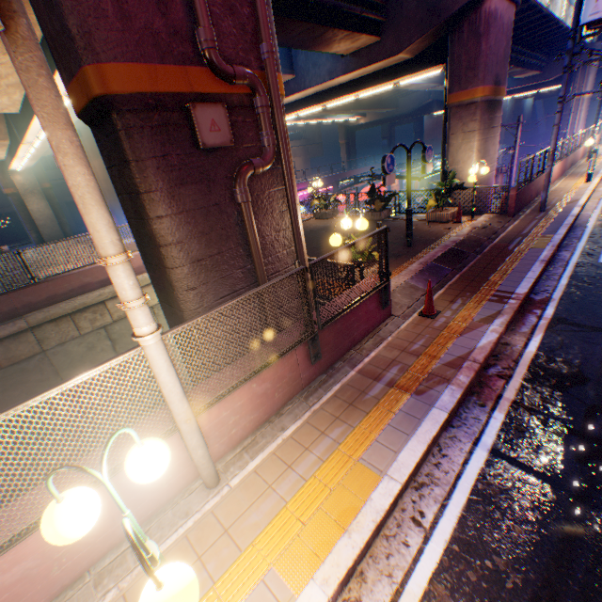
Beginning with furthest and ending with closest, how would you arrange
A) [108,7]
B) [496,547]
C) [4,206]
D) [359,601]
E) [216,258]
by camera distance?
[4,206], [216,258], [108,7], [496,547], [359,601]

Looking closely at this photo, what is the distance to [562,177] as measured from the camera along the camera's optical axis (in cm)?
1919

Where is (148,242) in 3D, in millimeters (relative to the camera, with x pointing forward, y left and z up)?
(4992, 2535, 975)

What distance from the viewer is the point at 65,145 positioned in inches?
88.0

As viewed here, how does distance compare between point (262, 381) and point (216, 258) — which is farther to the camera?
point (216, 258)

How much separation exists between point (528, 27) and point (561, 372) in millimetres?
27504

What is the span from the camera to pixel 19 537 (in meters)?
2.63

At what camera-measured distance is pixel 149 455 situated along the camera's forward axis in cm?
196

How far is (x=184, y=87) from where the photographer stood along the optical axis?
14.1 ft

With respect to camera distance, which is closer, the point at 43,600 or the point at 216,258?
the point at 43,600

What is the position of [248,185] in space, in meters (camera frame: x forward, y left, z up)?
(5.43, 0.94, 2.08)

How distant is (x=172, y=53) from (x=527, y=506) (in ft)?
23.6

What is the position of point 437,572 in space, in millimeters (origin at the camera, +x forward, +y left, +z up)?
(3010, -1369, -2713)

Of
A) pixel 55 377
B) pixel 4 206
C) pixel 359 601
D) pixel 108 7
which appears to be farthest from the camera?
pixel 4 206

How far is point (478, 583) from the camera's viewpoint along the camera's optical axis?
2889 millimetres

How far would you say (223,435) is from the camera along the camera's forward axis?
4.25 metres

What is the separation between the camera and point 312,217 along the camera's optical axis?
1847cm

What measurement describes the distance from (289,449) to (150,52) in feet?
18.6

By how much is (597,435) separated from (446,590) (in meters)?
2.96

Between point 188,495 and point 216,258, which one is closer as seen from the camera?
point 188,495

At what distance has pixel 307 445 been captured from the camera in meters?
4.32

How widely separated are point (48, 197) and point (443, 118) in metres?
31.6

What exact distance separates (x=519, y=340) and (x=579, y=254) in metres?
5.60
